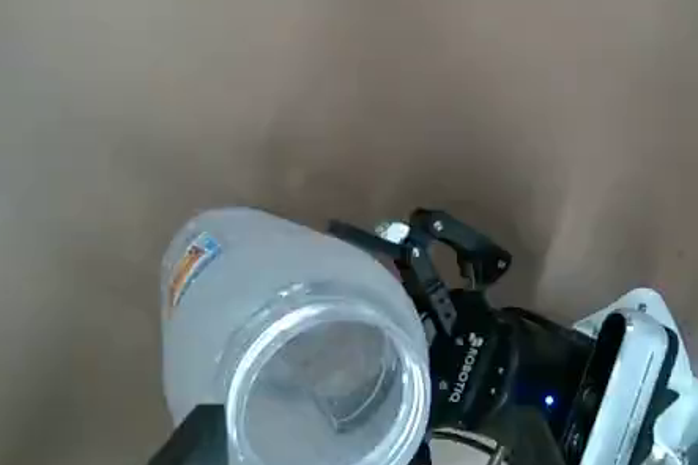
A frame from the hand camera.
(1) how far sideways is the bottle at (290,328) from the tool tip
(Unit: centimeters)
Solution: 2.3 cm left
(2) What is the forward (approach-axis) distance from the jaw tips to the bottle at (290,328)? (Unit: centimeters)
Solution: 1.5 cm
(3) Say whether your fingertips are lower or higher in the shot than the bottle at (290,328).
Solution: lower
